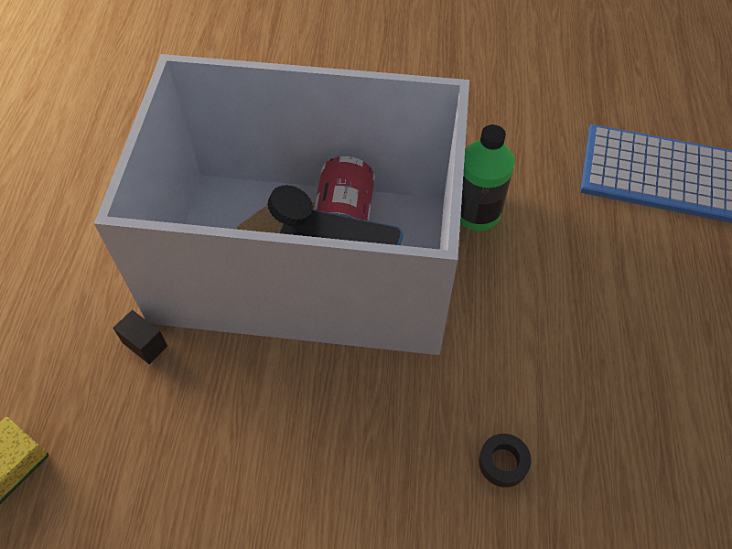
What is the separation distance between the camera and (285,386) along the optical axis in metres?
0.904

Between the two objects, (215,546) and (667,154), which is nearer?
(215,546)

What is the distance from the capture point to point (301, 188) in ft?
3.498

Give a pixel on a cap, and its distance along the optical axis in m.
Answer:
(290, 205), 0.900 m

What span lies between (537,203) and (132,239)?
0.571 m

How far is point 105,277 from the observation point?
98.8 centimetres

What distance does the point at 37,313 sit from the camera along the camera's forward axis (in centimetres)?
95.9

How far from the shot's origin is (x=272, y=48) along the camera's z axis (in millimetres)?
1230

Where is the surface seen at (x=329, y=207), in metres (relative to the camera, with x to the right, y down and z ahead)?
(-0.046, -0.086, 0.931)

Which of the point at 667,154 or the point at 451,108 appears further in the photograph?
the point at 667,154

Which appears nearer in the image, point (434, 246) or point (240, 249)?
point (240, 249)

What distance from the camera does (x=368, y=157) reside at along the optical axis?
3.286 feet

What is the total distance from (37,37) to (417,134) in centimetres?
72.6

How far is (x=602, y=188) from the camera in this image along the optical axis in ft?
3.449

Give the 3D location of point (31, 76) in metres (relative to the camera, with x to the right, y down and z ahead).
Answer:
(-0.546, -0.323, 1.194)

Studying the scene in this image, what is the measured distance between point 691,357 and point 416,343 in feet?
1.145

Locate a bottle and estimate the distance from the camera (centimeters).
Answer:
(486,179), 93.5 centimeters

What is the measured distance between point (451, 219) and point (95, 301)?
500mm

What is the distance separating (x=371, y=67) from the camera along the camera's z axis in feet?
3.952
